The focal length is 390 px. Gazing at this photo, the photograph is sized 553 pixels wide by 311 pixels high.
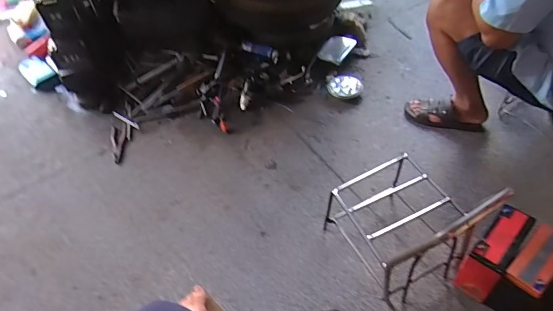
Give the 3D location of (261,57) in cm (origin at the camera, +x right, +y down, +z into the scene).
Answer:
(-5.8, -38.8, 155.8)

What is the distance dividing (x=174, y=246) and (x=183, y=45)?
931mm

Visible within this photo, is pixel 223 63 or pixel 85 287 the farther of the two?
pixel 223 63

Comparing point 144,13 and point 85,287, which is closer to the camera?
point 85,287

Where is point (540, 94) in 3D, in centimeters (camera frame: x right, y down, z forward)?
(67.6, -15.6, 100.6)

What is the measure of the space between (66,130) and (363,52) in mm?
1216

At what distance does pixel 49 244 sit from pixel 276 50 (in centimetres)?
103.9

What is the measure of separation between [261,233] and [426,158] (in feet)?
1.844

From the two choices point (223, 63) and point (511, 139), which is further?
point (223, 63)

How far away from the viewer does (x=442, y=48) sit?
1.112 m

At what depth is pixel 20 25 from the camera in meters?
1.922

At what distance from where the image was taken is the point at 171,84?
1.553 m

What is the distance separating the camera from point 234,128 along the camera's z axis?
142.9 centimetres

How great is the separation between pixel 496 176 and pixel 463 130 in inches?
7.41

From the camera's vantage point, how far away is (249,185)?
1.256 metres

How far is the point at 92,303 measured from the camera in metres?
1.074

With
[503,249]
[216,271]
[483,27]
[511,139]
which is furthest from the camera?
[511,139]

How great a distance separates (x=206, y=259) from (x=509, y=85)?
94.3 cm

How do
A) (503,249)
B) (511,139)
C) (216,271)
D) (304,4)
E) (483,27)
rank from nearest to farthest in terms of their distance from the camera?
(503,249) < (483,27) < (216,271) < (511,139) < (304,4)

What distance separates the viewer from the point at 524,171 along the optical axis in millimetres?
1196

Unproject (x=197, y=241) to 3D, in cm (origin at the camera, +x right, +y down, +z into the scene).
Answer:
(-23.5, 25.6, 116.9)

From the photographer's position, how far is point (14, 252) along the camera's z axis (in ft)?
3.931

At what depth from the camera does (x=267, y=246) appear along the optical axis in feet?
3.652
